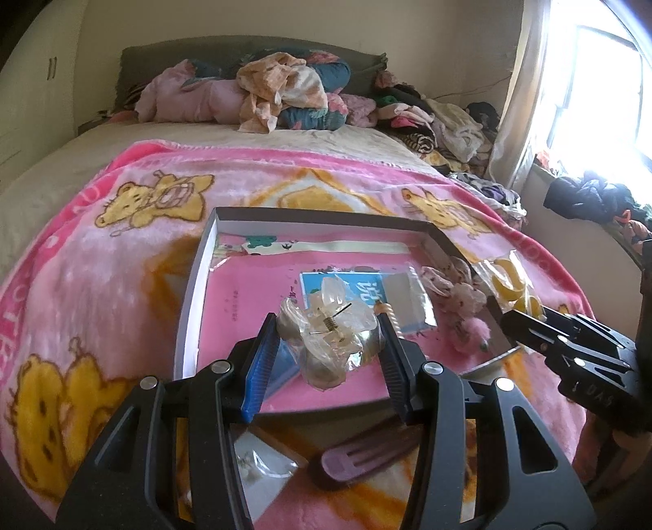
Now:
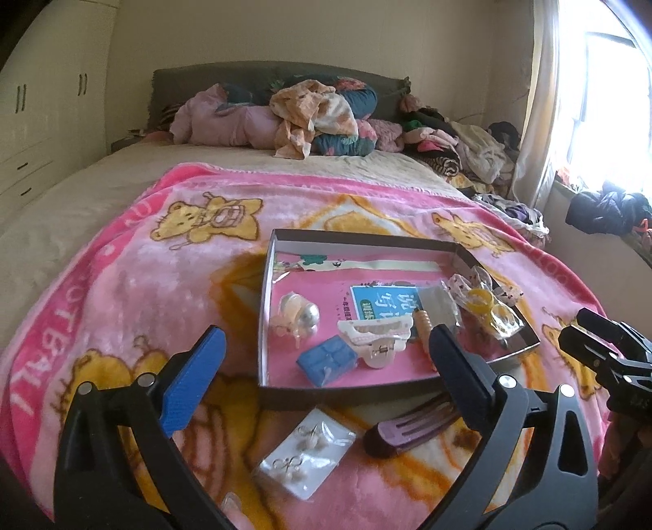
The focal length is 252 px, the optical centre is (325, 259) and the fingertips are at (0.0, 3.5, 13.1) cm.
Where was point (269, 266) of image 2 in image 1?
[206, 250]
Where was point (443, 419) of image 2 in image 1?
[406, 443]
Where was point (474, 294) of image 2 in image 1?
[447, 281]
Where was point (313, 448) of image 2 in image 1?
[245, 479]
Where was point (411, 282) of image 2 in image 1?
[374, 267]
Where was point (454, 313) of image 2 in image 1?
[423, 305]
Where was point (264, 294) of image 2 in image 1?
[192, 283]
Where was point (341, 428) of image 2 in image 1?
[278, 456]
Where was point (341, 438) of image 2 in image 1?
[277, 469]
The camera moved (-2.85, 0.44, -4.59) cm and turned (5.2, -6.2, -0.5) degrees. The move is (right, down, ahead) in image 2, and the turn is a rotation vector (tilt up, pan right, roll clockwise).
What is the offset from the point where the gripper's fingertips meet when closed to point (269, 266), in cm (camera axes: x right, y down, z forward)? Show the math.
Same point in image 1: (206, 250)
Lens distortion: too large to triangulate
Depth ~ 28.0 cm
Right of the camera = (x - centre x) * depth / focal length = (269 - 325) * 28.0 / 252 = -6.2 cm
Down from the camera = (y - centre y) * depth / focal length = (266 - 259) * 28.0 / 252 = 0.8 cm
From the fingertips = (right, down, depth) - fingertips = (-6.2, 0.8, 28.0) - (0.0, 3.5, 13.1) = (-6.2, -2.7, 14.9) cm
Between the fingers? no
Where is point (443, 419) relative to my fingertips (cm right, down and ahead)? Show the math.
Same point in image 1: (406, 443)
Lens distortion: large, but it has little effect on this depth
Without the rotation = (406, 443) rotated by (-5.2, 6.2, 0.5) degrees = (443, 491)
Shift in y = 491 - 419 = 72 px
Pixels from centre = 491 - 259 = 232 px
Depth = (focal length * move down - pixels from centre * move ahead) / shift = (252 * 0.44 - 232 * (-4.59)) / 72 = (110.88 - (-1064.88)) / 72 = 1175.76 / 72 = 16.3 cm
Right of the camera ~ 10.0 cm
Down from the camera ~ 13.6 cm
From the fingertips = (right, down, depth) - fingertips = (10.0, 13.6, 16.3) - (0.0, 3.5, 13.1) = (10.0, 10.1, 3.2) cm
Between the fingers? no
